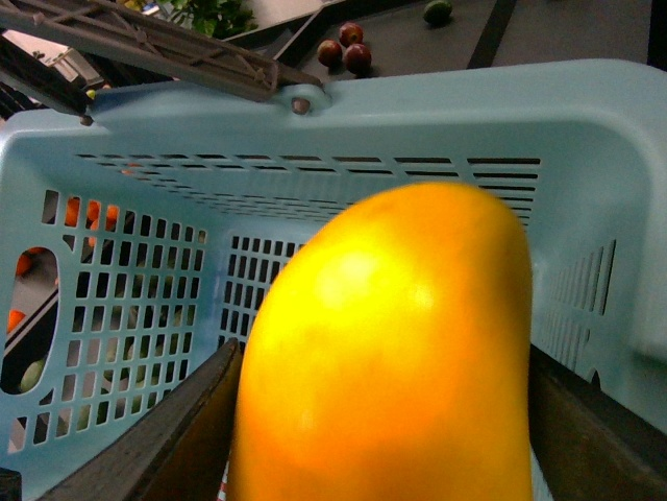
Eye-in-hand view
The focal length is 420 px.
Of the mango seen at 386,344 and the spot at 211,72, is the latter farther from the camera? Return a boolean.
true
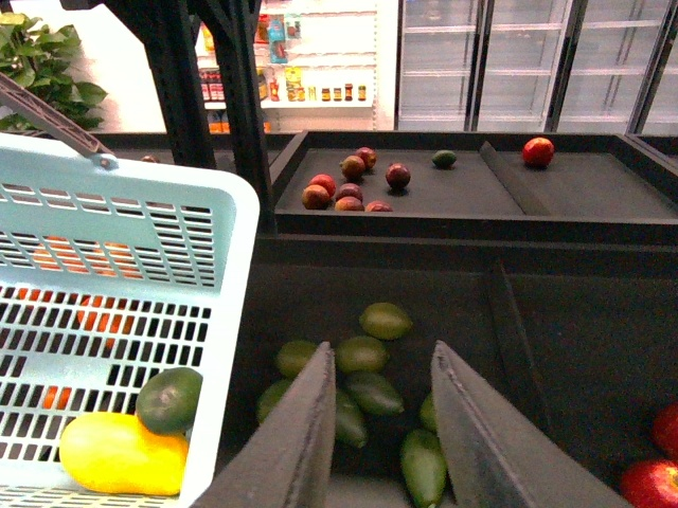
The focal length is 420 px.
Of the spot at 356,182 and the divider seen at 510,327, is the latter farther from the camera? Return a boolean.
false
